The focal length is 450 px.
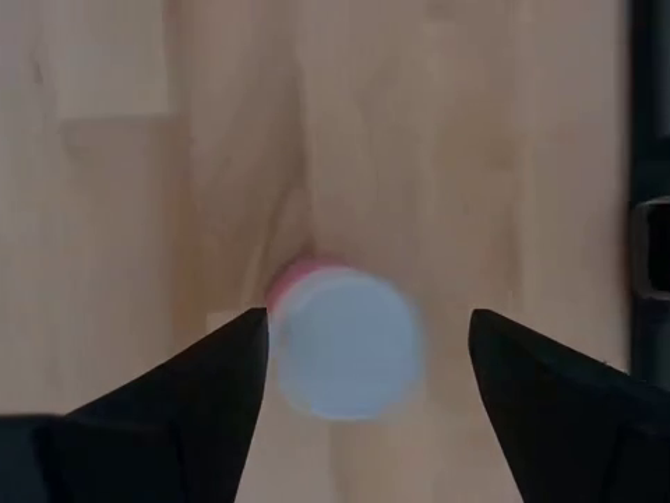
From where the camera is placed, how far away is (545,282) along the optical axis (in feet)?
0.685

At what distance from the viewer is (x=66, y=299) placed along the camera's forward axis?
174 mm

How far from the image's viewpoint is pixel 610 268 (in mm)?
215

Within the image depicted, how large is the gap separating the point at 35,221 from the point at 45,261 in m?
0.016

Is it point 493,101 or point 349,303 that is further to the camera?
point 493,101

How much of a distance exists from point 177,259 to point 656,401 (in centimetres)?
16.0

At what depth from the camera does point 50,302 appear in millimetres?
173

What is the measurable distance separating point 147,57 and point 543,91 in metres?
0.169

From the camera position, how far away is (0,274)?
6.68 inches

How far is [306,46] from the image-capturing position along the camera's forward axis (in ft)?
0.602

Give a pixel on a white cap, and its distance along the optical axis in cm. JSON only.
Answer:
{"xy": [348, 347], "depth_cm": 11.3}

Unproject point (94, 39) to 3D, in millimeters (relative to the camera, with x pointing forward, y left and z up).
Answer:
(170, 91, 80)

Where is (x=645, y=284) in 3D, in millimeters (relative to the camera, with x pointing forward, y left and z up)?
(203, -141, -15)

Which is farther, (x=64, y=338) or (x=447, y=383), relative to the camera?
(x=447, y=383)

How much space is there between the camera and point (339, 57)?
18.6cm

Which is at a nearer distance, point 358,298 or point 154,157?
point 358,298

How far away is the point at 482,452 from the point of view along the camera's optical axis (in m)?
0.209

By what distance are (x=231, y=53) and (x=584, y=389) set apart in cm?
16.8
